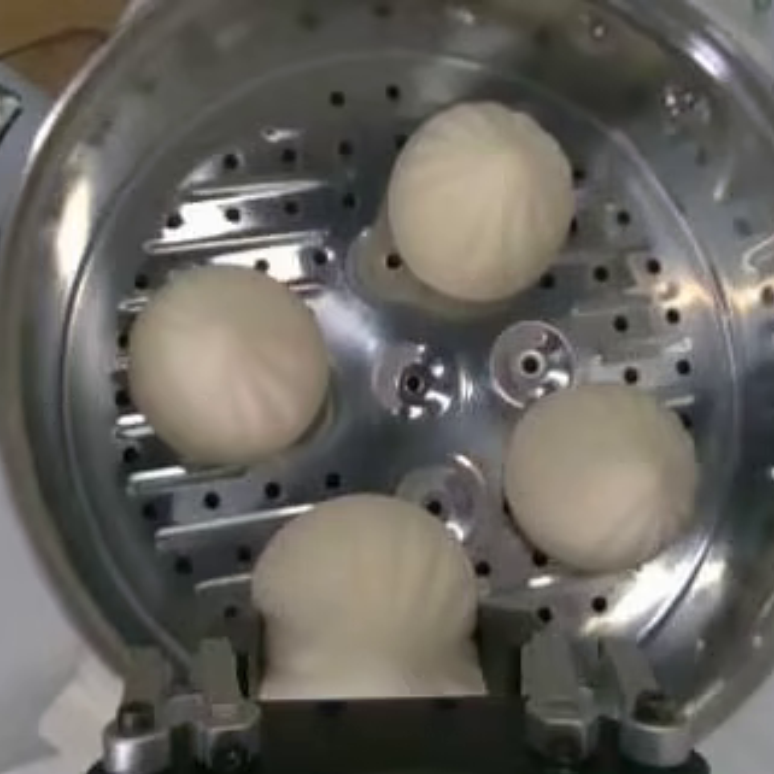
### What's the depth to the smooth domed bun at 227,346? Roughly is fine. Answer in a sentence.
Measured from the camera, the smooth domed bun at 227,346 is 27 cm away.

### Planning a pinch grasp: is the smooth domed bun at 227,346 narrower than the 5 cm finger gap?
No.

